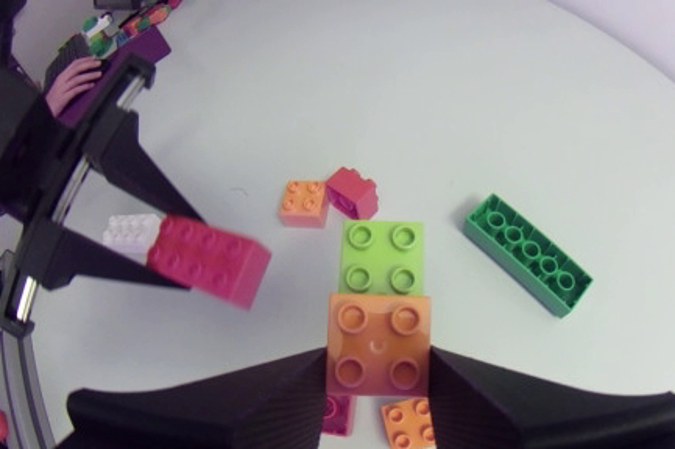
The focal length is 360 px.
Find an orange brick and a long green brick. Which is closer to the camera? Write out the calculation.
Orange brick: at (381, 321), depth: about 11.0 cm
Long green brick: at (498, 228), depth: about 23.2 cm
Compare the depths: 11.0 < 23.2
Closer: orange brick
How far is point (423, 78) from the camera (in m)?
0.332
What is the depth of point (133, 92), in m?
0.144
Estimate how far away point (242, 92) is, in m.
0.349
